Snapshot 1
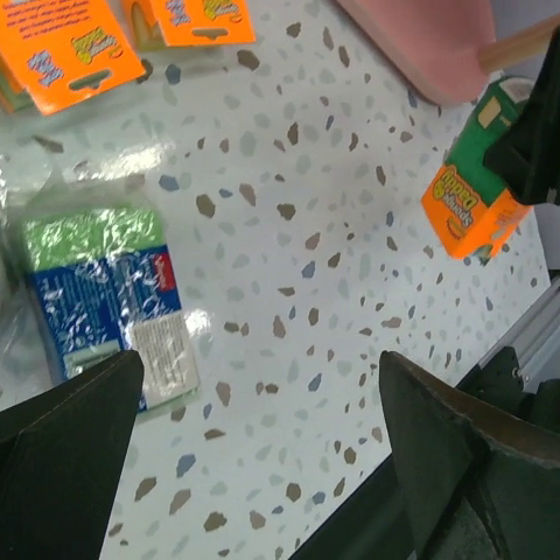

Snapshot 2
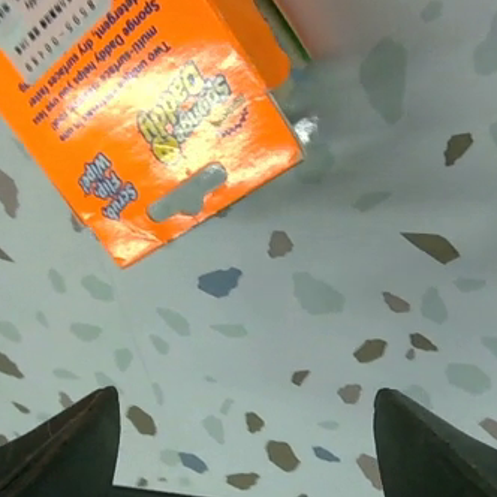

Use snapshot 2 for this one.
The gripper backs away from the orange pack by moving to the right.
